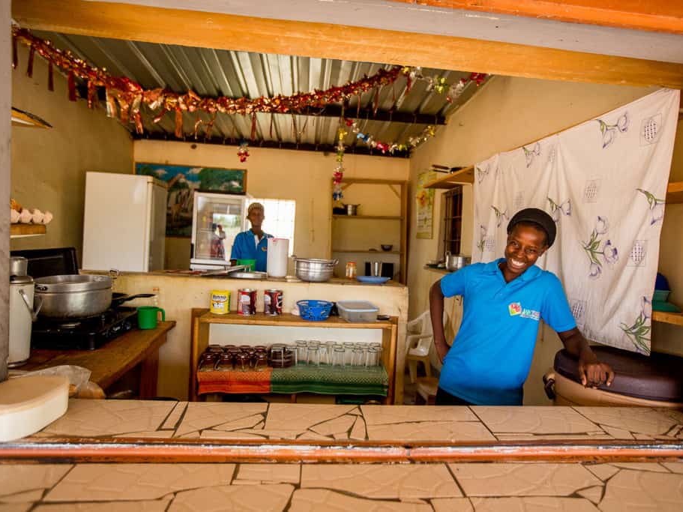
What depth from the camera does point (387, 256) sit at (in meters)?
7.06

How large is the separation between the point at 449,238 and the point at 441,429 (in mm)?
4081

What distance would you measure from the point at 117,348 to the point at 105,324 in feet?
0.49

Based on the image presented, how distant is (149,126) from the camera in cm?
615

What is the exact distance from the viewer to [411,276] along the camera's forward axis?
6.46 meters

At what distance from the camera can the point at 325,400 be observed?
282cm

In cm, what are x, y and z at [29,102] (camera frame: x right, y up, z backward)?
(-284, 140, -383)

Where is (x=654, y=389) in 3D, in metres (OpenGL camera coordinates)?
(1.04, -0.44, -1.31)

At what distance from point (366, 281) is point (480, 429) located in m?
2.09

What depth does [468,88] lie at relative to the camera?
13.3ft

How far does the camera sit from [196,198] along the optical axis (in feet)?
19.9

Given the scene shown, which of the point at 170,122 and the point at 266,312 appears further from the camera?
the point at 170,122

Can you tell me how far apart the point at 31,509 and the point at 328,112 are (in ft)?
14.6

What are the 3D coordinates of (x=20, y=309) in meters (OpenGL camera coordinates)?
(-1.20, -0.20, -1.58)

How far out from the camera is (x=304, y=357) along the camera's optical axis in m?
2.85

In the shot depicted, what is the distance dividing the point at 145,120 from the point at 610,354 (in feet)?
20.3

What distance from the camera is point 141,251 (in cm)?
502

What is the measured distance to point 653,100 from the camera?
162 cm

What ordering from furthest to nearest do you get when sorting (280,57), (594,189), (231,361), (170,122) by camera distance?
(170,122) → (280,57) → (231,361) → (594,189)

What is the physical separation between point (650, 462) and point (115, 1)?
1.67 m

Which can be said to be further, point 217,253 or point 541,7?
point 217,253

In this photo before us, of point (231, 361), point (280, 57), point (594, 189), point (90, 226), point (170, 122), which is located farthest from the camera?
point (170, 122)
